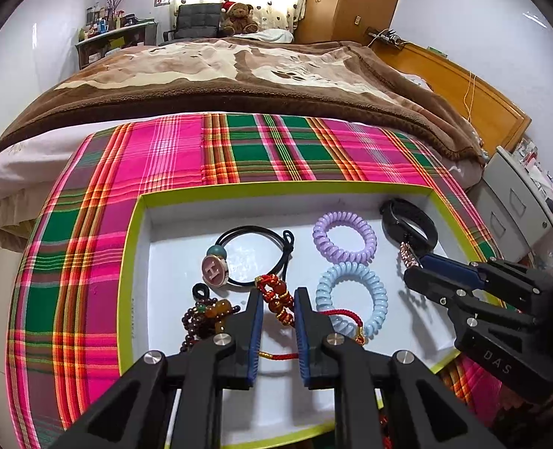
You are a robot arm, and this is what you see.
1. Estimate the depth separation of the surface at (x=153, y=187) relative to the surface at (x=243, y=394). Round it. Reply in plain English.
Around 9 cm, I think.
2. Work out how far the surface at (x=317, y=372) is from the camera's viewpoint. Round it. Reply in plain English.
Looks like 6 cm.
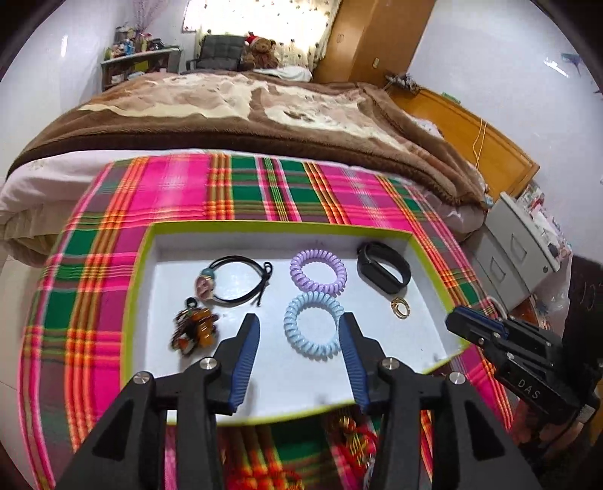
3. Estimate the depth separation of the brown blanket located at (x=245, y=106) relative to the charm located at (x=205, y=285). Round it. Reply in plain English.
Around 53 cm, I think.
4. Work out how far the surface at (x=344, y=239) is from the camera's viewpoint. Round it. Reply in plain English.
Looks like 23 cm.
